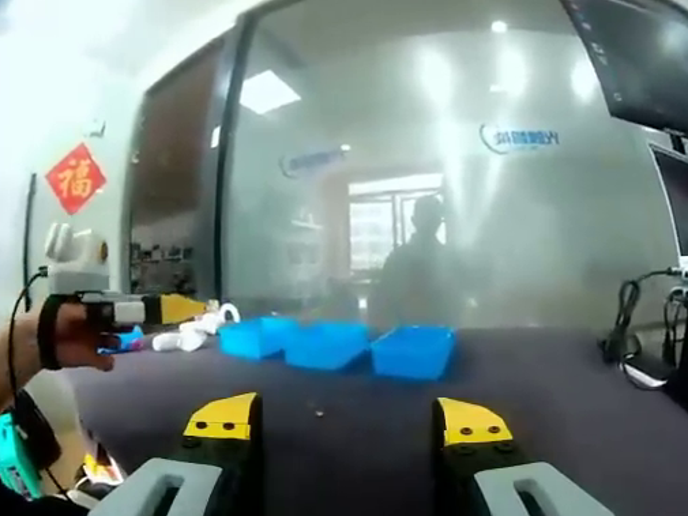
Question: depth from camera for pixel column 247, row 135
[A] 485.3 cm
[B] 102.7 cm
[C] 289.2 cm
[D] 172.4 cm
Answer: [B] 102.7 cm

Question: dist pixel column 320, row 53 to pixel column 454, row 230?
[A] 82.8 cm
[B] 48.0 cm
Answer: [A] 82.8 cm

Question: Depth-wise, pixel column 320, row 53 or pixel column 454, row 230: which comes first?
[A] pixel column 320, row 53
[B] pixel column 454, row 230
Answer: [B] pixel column 454, row 230

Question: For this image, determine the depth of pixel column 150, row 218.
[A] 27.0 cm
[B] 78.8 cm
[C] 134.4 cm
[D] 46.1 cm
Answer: [C] 134.4 cm

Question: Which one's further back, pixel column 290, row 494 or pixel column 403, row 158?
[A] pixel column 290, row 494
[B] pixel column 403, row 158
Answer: [B] pixel column 403, row 158

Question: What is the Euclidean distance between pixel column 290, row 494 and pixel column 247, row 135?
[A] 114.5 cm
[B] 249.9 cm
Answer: [A] 114.5 cm

